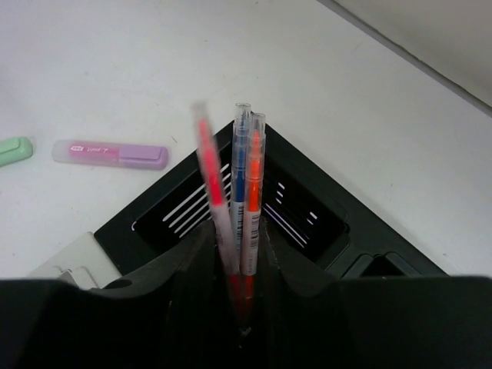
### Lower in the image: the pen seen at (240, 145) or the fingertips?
the fingertips

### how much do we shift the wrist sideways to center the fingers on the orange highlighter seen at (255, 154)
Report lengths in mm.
9 mm right

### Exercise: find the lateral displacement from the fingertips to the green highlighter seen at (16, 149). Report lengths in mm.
227 mm left

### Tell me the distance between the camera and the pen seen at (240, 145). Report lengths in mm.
approx. 157 mm

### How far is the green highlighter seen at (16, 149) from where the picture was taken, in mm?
approx. 302 mm

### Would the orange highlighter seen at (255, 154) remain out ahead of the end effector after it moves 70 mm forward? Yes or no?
no

